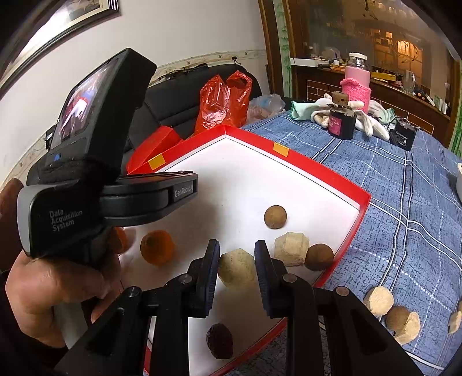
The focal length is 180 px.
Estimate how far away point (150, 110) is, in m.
0.867
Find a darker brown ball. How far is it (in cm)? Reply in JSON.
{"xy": [319, 256], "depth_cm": 12.7}
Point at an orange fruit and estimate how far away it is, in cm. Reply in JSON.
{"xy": [157, 247], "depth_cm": 14.4}
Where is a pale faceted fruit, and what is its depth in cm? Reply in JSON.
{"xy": [237, 269], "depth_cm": 12.0}
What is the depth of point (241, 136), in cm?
28.4
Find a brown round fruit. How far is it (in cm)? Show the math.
Location: (276, 217)
Edges: (275, 205), (275, 229)
Size in the image = 229 - 205 = 24 px
Actual size: about 2.3 cm
Distance from the camera = focal length * actual size / size in the image = 180 * 2.3 / 24 = 17.2 cm
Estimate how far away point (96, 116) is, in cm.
5.3
